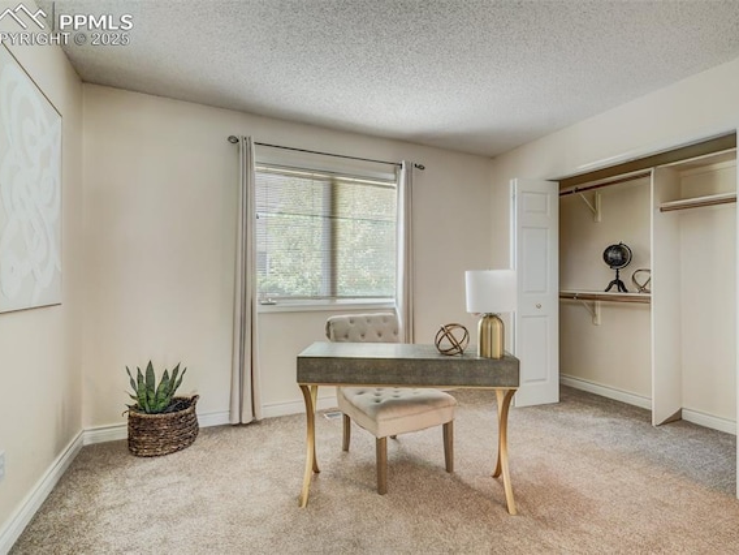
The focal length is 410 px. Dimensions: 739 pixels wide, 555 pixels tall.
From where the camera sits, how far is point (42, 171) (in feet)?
7.35

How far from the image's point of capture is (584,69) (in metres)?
2.73

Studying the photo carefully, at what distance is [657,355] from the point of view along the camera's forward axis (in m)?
3.33

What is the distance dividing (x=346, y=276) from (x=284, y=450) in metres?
1.68

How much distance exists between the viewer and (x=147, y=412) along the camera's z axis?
2.85 metres

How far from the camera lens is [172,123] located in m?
3.32

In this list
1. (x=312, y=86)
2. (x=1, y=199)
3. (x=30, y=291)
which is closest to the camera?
(x=1, y=199)

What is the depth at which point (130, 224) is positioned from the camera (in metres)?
3.19

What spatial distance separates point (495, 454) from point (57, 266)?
3.00 m

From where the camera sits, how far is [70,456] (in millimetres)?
2747

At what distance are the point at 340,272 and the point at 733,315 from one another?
328 centimetres

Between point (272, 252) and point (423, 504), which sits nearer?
point (423, 504)

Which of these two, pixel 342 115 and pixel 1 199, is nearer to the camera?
pixel 1 199

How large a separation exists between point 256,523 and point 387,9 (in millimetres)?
2682

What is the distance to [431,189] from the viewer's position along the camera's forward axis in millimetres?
4374

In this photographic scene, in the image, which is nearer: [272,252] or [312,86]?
[312,86]

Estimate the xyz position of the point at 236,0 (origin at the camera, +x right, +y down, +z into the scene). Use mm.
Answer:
(-680, -1419, 2144)

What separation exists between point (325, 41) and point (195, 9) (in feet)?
2.32

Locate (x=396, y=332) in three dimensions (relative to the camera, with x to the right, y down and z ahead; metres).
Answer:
(0.20, 0.40, 3.00)

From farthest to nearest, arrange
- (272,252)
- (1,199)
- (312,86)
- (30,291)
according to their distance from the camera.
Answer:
(272,252), (312,86), (30,291), (1,199)

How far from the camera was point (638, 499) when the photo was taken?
2.16 meters

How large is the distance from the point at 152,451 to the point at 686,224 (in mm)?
4524

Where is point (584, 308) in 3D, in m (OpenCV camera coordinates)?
(2.41, 0.34, 4.50)
